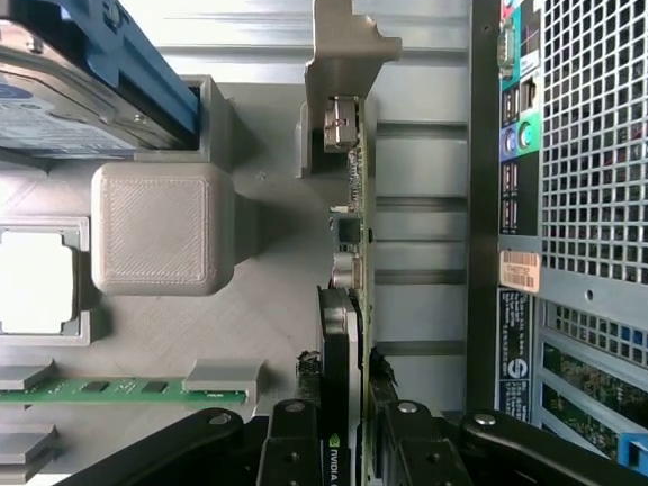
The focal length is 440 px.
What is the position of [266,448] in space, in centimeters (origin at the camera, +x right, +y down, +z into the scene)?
(-1.1, 4.0, 8.7)

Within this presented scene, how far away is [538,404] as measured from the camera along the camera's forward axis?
0.743 feet

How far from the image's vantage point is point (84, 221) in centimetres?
22.2

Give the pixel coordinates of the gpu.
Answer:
(354, 248)

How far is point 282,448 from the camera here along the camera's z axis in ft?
0.284

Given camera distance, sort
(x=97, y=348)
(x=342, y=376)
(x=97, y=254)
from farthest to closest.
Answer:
(x=97, y=348) → (x=342, y=376) → (x=97, y=254)

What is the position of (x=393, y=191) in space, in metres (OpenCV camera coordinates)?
(0.038, -0.028, 0.243)

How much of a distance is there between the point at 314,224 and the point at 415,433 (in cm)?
15.5

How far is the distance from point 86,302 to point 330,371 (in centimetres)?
15.4

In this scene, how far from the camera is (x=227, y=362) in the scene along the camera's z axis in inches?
9.38

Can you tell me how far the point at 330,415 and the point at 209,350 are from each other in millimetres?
121

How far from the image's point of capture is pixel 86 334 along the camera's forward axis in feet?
0.729

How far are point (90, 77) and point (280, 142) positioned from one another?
0.439 feet

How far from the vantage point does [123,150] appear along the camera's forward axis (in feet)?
0.658

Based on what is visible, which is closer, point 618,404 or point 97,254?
point 97,254

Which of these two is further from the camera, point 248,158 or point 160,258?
point 248,158

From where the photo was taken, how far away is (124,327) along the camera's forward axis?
9.25 inches

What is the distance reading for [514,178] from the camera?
0.212m
